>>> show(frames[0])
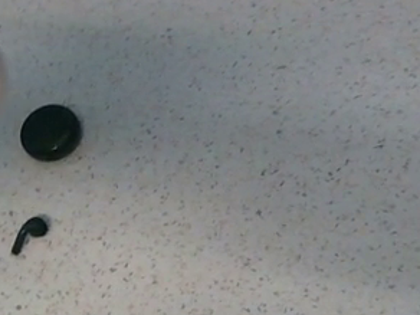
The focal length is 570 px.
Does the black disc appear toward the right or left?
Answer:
Left
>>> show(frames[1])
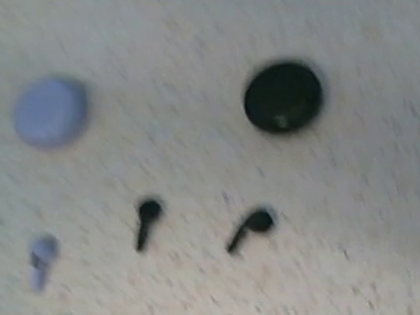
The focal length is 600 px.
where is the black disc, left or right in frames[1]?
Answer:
Right
